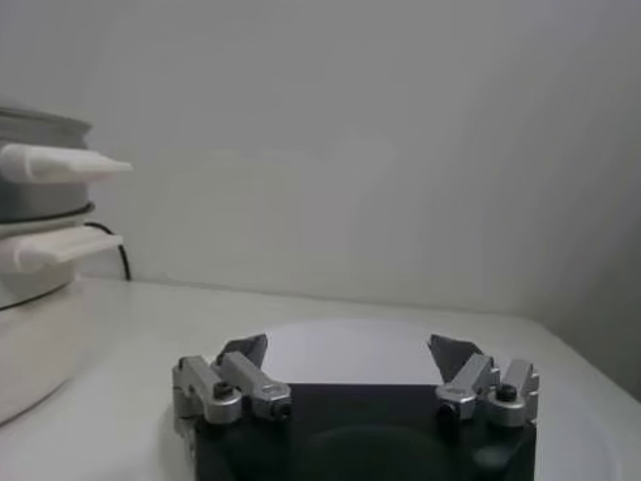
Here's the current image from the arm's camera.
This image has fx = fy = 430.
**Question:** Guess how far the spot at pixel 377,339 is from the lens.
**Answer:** Approximately 0.46 m.

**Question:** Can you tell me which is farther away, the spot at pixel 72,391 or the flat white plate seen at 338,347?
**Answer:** The flat white plate seen at 338,347.

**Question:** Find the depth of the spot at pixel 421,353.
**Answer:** Approximately 0.45 m.

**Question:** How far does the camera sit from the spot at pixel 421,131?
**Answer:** Approximately 0.60 m.

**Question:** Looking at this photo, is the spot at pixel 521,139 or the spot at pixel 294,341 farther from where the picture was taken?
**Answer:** The spot at pixel 521,139.

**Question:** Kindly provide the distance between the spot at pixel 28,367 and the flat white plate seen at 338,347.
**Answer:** Approximately 0.27 m.

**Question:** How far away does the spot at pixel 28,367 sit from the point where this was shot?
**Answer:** Approximately 0.31 m.

